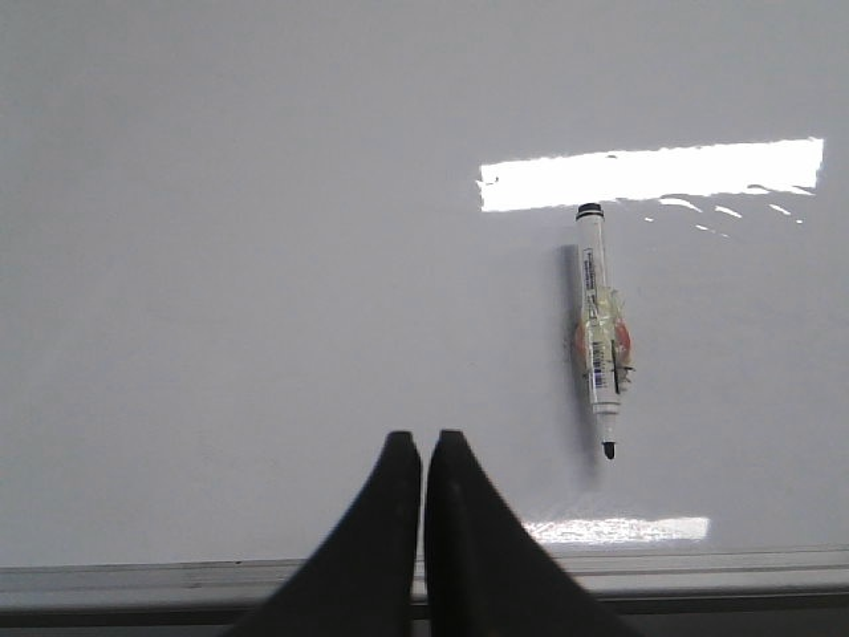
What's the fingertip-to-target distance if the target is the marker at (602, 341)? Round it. The distance separating the marker at (602, 341) from the fingertips is 10 in.
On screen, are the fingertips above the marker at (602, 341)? No.
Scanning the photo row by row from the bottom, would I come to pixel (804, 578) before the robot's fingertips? Yes.
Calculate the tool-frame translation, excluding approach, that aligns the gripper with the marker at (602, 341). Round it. The in-plane displacement from the gripper axis to the marker at (602, 341) amounts to 4 in to the right and 3 in down.
